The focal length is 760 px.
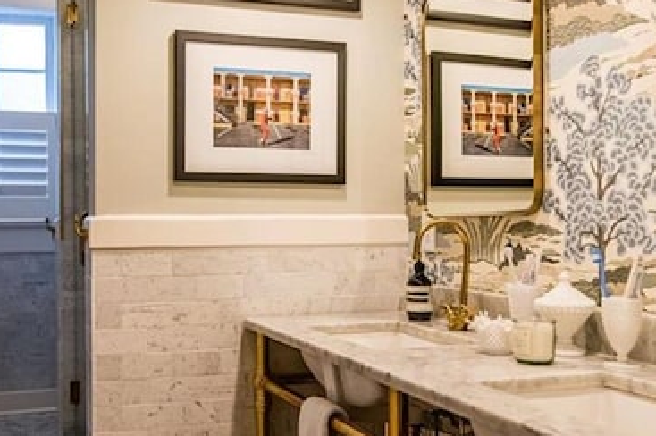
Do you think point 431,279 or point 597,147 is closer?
point 597,147

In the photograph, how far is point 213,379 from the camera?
2.29 metres

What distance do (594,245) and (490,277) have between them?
0.41 metres

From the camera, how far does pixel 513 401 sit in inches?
49.3

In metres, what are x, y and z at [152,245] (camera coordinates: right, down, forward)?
(-0.52, 0.08, 2.21)

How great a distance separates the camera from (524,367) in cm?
159

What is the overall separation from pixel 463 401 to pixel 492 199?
38.2 inches

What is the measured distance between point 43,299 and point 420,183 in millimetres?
2790

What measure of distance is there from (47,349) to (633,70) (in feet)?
12.1

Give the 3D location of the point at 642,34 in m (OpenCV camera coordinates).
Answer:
(0.65, -0.38, 1.67)

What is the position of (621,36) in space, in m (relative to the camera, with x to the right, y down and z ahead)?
(0.62, -0.39, 1.72)

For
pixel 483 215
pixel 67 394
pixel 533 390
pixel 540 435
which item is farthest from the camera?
pixel 67 394

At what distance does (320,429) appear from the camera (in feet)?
6.08

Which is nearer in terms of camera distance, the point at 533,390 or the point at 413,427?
the point at 533,390

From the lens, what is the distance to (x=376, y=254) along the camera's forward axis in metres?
2.51

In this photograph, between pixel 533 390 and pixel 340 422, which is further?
pixel 340 422

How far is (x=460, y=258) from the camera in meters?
2.31

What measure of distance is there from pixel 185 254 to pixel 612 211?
117 centimetres

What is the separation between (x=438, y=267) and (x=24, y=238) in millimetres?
2837

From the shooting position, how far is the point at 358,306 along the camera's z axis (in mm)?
2483

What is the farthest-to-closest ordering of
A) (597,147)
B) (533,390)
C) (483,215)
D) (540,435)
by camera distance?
(483,215) > (597,147) > (533,390) > (540,435)

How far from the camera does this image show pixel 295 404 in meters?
2.03

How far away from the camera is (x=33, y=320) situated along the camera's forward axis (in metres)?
4.33
